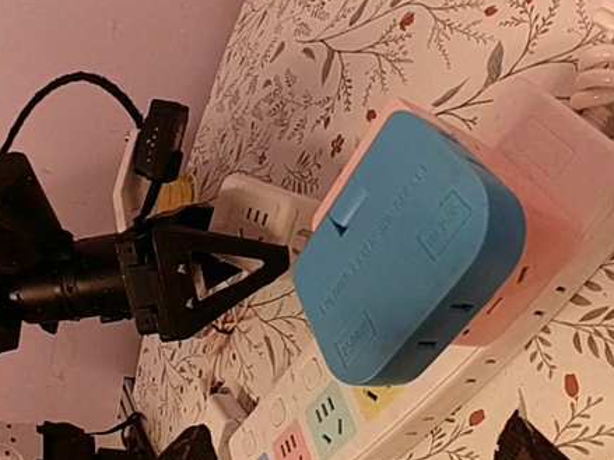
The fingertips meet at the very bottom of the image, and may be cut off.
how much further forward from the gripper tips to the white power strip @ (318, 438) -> approximately 9.5 centimeters
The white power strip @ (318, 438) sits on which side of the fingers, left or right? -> left
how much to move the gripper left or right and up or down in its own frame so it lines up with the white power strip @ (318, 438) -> 1.8 centimeters to the left / 12.2 centimeters down
